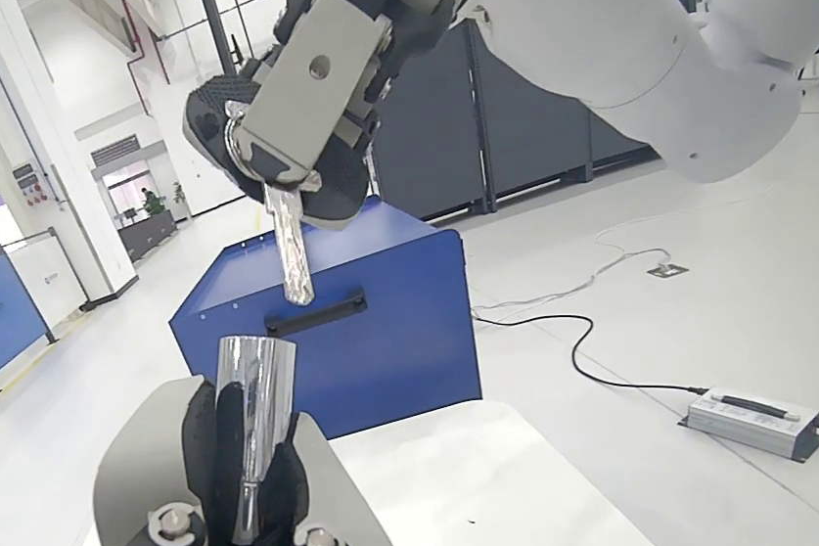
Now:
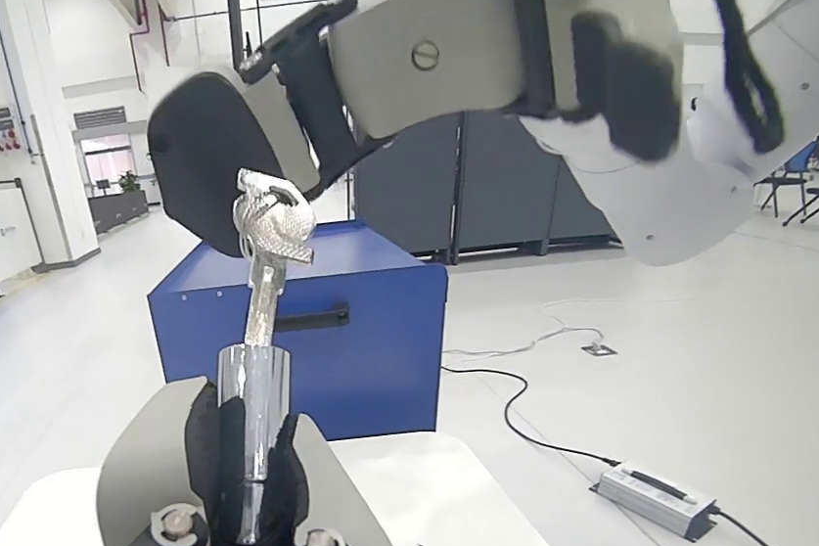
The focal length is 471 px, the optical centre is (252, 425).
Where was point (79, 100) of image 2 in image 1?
[93, 139]
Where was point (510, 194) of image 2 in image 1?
[539, 125]
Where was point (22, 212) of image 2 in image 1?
[60, 258]
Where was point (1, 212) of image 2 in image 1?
[42, 262]
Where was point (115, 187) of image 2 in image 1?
[142, 213]
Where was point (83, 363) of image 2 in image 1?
[139, 388]
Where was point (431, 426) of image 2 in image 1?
[476, 394]
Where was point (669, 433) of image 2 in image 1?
[760, 348]
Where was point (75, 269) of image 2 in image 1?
[118, 300]
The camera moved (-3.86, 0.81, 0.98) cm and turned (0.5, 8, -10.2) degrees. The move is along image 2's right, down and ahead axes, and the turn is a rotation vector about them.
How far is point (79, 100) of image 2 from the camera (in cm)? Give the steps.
In image 1: (93, 139)
Lens distortion: too large to triangulate
Depth by eye ≈ 618.6 cm
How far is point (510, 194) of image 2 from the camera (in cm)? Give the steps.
In image 1: (539, 125)
Lens distortion: too large to triangulate
Depth by eye ≈ 341.7 cm
